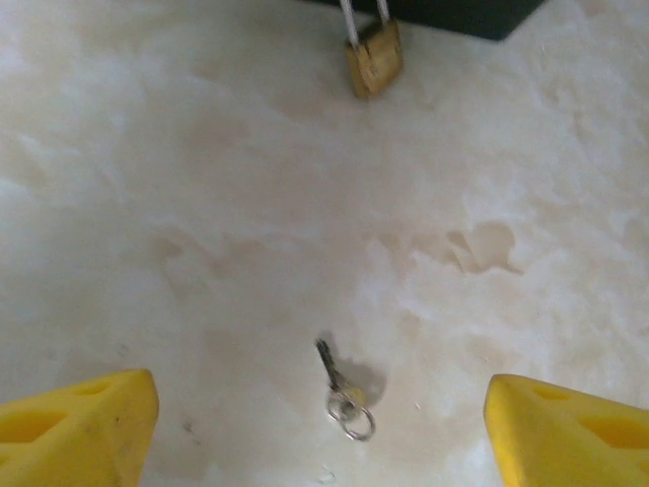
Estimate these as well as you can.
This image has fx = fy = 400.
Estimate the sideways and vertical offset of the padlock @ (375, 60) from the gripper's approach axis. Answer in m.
Go 0.021 meters to the right and 0.067 meters up.

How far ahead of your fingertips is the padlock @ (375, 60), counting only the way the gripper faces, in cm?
Something like 12.9 centimeters.

